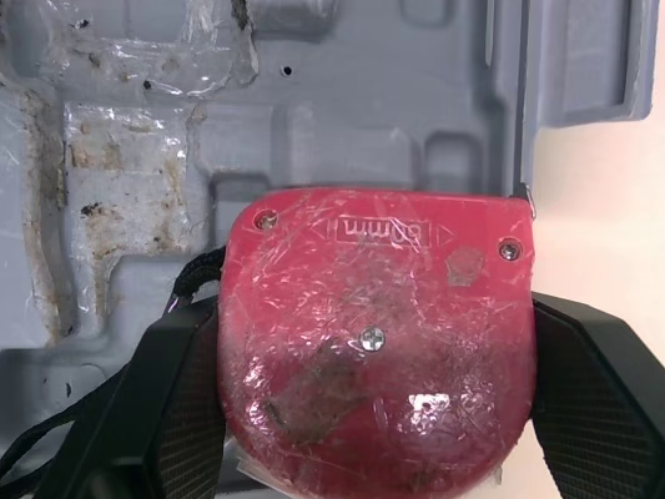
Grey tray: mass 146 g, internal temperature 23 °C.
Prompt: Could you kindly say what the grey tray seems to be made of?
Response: It seems to be made of molded plastic.

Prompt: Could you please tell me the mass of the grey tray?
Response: 146 g

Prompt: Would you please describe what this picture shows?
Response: A scuffed red tape measure is held between two black gripper fingers above a grey molded tray with some dirty, peeling clear tape on it.

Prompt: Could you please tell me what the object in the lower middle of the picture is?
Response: It is a red tape measure with a worn, scuffed case.

Prompt: Pixel column 552, row 119 from the red tape measure @ column 377, row 341, distance? I need it in inches. Number only.
Response: 2.7

Prompt: How far into the scene is pixel column 302, row 41, counting from the camera? I need it in inches. Number only.
Response: 4.4

Prompt: What's the z-distance of the red tape measure @ column 377, row 341 from the camera? I need it in inches. Number only.
Response: 3.3

